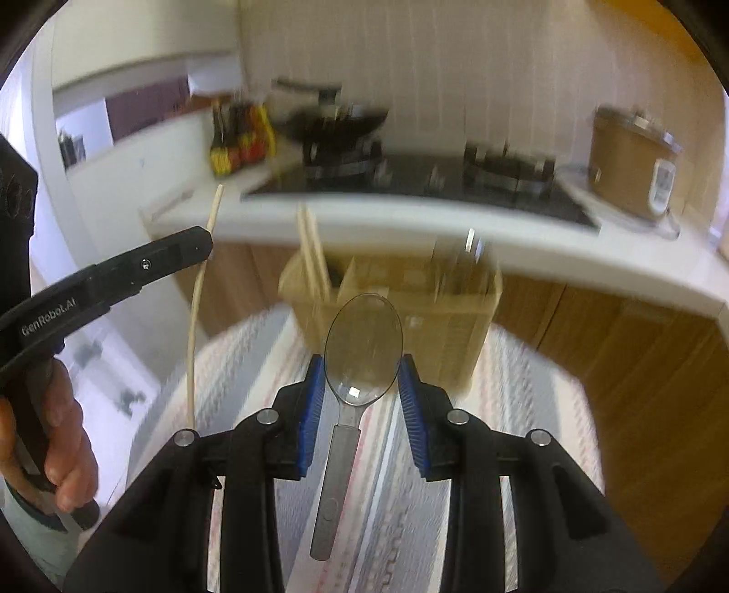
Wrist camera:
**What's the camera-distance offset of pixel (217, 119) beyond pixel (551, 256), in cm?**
Along the optical axis, pixel (217, 119) is offset behind pixel (551, 256) by 34.1 centimeters.

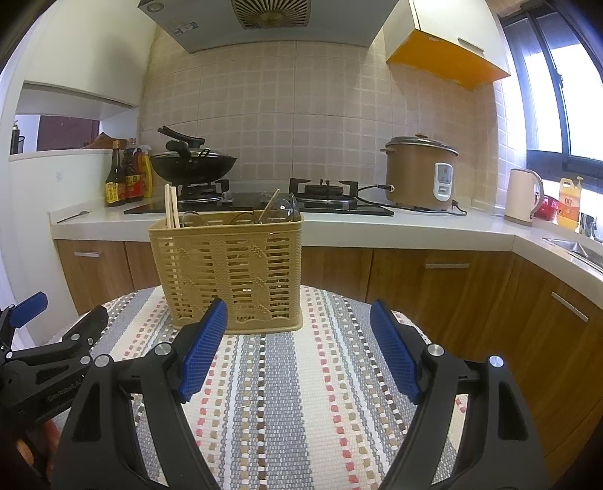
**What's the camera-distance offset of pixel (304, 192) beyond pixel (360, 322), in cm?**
Along the optical axis, pixel (304, 192) is offset behind pixel (360, 322) by 42.2 centimeters.

